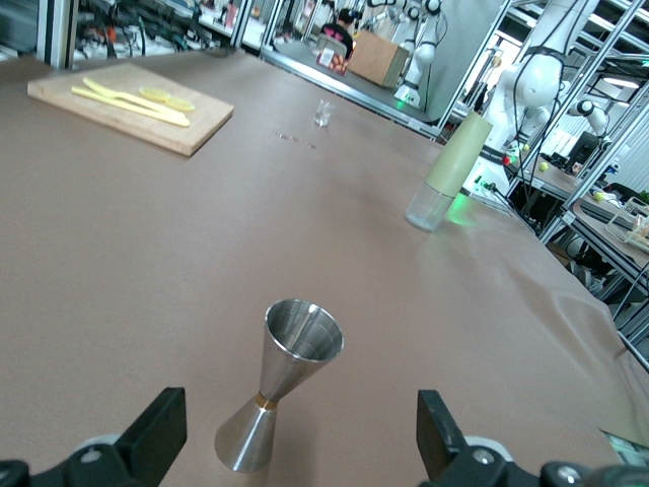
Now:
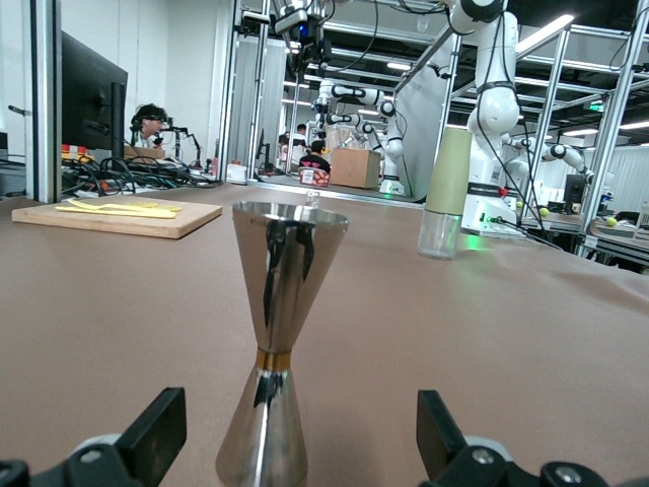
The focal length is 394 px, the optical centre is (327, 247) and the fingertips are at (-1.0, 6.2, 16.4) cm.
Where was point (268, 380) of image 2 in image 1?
[260, 413]
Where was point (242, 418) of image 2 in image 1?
[237, 427]
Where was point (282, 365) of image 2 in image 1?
[272, 406]
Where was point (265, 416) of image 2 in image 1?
[251, 433]
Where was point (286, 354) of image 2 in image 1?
[276, 402]
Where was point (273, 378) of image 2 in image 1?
[264, 413]
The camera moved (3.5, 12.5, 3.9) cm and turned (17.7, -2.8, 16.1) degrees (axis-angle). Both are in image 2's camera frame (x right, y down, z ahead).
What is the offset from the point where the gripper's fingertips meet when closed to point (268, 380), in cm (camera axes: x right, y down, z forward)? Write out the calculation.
In image 1: (260, 413)
Lens distortion: small
Without the rotation = (260, 413) rotated by (-17.7, 2.8, -16.1) degrees = (346, 594)
Disparity in y = 594 − 380 = 214 px
Pixels from centre = 594 − 247 = 347 px
Depth = (focal length × move down − pixels from centre × move ahead) / disparity = (394 × 12.5 − 347 × 3.9) / 214 = (4925 − 1353.3) / 214 = 3571.7 / 214 = 16.7 cm
Right of the camera = (x − centre x) × depth / focal length = (268 − 327) × 16.7 / 394 = -2.5 cm
Down from the camera = (y − centre y) × depth / focal length = (380 − 247) × 16.7 / 394 = 5.6 cm
From the fingertips = (right, down, depth) − fingertips = (-2.5, 5.6, 16.7) − (-1.0, 6.2, 16.4) = (-1.5, -0.6, 0.3) cm
Between the fingers? yes
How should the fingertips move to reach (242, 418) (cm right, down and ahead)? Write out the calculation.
In image 1: (237, 427)
Lens distortion: small
Without the rotation = (237, 427) rotated by (-17.7, 2.8, -16.1) degrees = (323, 623)
Disparity in y = 623 − 418 = 205 px
Pixels from centre = 623 − 247 = 376 px
Depth = (focal length × move down − pixels from centre × move ahead) / disparity = (394 × 12.5 − 376 × 3.9) / 205 = (4925 − 1466.4) / 205 = 3458.6 / 205 = 16.9 cm
Right of the camera = (x − centre x) × depth / focal length = (242 − 327) × 16.9 / 394 = -3.6 cm
Down from the camera = (y − centre y) × depth / focal length = (418 − 247) × 16.9 / 394 = 7.3 cm
From the fingertips = (right, down, depth) − fingertips = (-3.6, 7.3, 16.9) − (-1.0, 6.2, 16.4) = (-2.6, 1.1, 0.5) cm
Between the fingers? maybe
